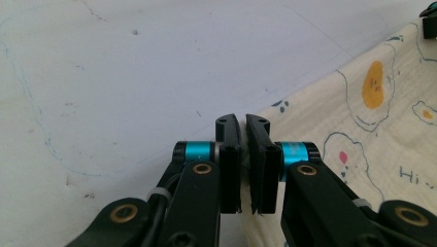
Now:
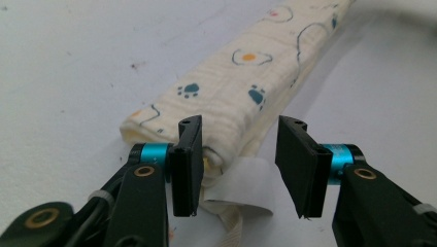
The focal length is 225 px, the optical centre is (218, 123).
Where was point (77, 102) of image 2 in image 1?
hidden
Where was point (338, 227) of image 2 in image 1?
on the gripper
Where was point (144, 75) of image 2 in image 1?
hidden
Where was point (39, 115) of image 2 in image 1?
hidden
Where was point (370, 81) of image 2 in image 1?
out of view
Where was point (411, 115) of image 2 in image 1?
out of view
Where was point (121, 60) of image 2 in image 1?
hidden
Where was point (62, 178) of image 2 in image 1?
out of view
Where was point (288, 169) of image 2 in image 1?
on the gripper
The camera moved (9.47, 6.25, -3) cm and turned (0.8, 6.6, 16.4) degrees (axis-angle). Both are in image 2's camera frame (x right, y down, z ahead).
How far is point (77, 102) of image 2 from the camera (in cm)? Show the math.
Same point in image 1: hidden, so can't triangulate
Estimated depth ≈ 16.4 cm
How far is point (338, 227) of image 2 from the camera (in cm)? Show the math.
Same point in image 1: it moves with the camera, so can't triangulate
Estimated depth ≈ 7.0 cm
